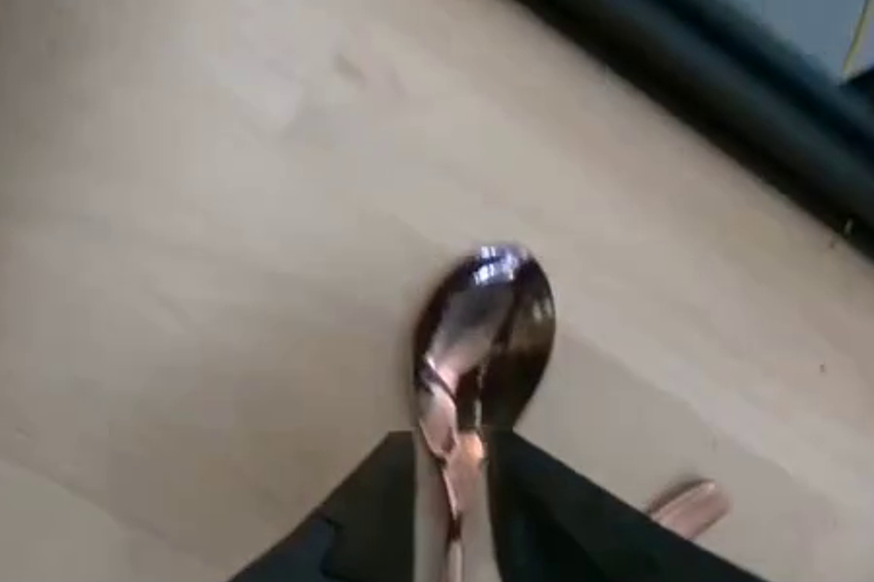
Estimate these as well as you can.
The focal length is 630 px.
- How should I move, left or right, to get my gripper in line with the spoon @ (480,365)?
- right
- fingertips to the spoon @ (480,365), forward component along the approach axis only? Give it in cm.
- 4.2 cm
